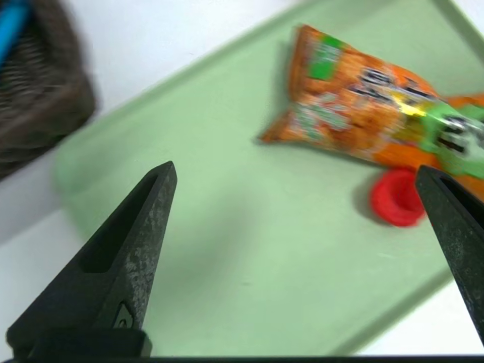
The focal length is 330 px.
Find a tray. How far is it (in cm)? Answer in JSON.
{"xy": [289, 276], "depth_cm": 26.0}
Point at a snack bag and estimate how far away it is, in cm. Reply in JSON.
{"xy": [369, 112], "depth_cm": 22.8}
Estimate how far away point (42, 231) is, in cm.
26.8
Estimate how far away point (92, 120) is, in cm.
28.0
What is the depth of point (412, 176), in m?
0.251
